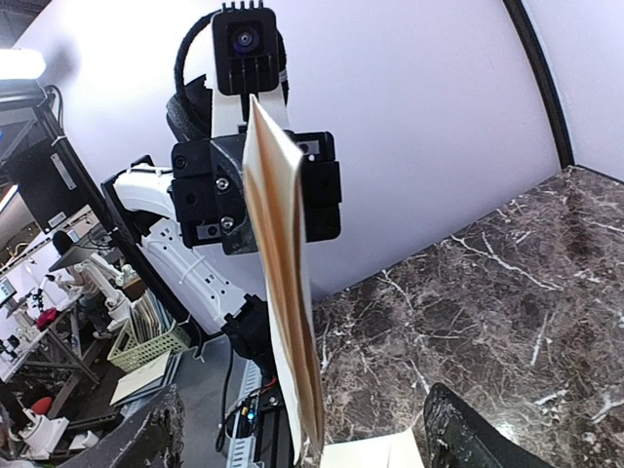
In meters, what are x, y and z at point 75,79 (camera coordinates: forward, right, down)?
(0.561, -0.498, -0.341)

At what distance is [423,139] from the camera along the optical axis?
0.627m

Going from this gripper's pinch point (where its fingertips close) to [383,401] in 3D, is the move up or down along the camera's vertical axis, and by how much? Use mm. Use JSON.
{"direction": "down", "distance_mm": 171}

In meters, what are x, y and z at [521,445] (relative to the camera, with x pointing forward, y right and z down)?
(0.246, 0.225, 0.216)

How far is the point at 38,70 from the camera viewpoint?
482 millimetres

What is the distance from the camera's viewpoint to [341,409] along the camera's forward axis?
428 millimetres

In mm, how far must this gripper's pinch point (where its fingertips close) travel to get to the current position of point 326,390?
428

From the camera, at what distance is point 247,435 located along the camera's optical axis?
459 millimetres

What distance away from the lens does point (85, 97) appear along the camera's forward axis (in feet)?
1.896

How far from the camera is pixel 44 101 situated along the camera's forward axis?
551 millimetres

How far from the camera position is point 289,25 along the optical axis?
0.543m

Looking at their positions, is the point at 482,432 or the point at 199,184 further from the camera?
the point at 199,184

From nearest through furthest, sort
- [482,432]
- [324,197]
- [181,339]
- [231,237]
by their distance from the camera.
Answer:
[482,432]
[231,237]
[324,197]
[181,339]

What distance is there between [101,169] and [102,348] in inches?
131.55

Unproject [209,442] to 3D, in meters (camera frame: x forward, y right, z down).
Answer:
(0.481, -0.160, 0.353)

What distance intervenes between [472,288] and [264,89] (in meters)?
0.459

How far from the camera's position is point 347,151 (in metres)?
0.636

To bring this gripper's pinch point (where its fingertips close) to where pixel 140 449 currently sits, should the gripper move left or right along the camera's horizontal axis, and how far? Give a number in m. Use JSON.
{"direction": "left", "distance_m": 0.040}

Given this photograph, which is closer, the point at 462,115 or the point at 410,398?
the point at 410,398

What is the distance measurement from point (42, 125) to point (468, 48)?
942mm

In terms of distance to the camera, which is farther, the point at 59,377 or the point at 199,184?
the point at 59,377

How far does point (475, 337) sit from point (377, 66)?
1.645 feet

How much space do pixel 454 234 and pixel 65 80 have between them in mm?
910

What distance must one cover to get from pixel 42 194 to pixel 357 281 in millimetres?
820

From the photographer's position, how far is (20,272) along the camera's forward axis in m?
2.667

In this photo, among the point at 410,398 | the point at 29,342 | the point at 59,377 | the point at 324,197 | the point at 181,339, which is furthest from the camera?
the point at 59,377

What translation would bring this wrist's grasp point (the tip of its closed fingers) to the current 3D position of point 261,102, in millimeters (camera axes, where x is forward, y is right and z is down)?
(90, -24, -129)
